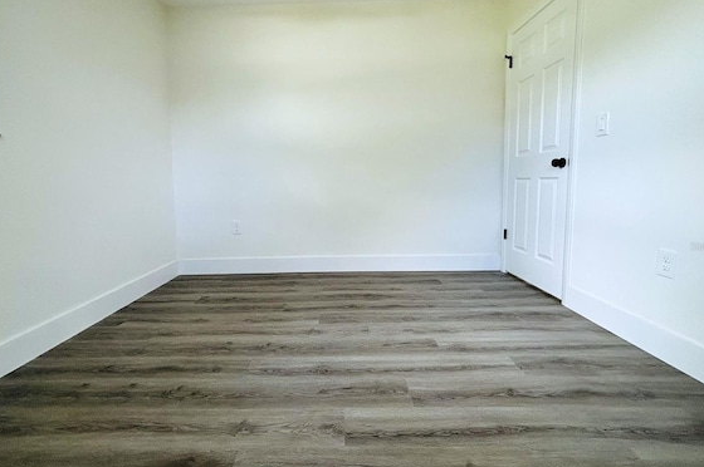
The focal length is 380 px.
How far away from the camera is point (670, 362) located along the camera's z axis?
1.69 meters

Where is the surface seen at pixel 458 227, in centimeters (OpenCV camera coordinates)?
(94, -5, 345)

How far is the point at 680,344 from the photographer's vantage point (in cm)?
165

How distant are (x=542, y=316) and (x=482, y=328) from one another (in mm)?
454

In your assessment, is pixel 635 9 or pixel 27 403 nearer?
pixel 27 403

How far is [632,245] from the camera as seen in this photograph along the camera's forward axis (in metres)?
1.93

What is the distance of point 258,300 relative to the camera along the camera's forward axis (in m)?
2.61

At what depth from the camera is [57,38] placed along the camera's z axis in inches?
74.8

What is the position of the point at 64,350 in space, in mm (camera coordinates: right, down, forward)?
(-1395, 571, 1767)

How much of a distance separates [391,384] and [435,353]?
1.22 feet

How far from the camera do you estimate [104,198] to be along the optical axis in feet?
7.50

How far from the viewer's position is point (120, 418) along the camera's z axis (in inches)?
48.5

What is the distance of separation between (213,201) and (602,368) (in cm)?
300

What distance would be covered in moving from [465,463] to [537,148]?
2.39 metres

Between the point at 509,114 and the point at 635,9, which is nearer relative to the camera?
the point at 635,9

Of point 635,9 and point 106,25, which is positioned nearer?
point 635,9

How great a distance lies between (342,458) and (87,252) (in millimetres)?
1879

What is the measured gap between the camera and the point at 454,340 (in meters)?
1.91

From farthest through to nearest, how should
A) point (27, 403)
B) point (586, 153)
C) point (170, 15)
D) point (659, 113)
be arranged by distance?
point (170, 15) > point (586, 153) > point (659, 113) > point (27, 403)

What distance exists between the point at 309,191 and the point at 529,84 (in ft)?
6.23

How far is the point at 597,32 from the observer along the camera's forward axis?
7.15 feet

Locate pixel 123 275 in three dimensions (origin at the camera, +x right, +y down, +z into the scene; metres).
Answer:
(-1.54, 0.28, 2.49)

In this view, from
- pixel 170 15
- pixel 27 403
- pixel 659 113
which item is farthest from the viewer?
pixel 170 15
